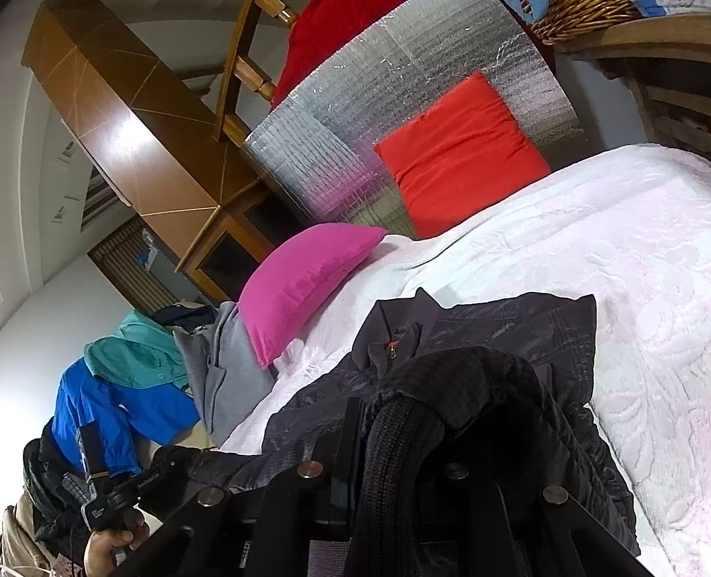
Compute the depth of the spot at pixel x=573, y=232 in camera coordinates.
15.4 inches
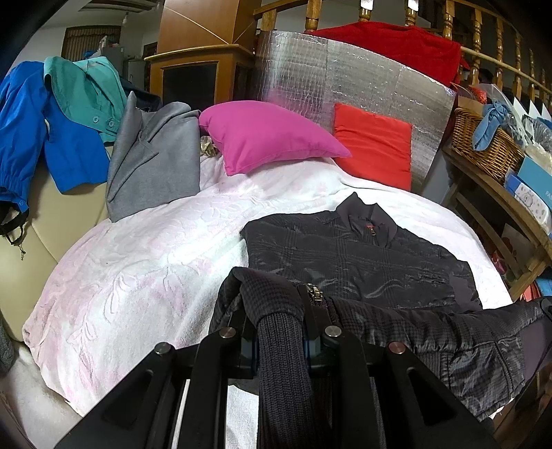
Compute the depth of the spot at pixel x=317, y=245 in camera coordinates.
13.6 inches
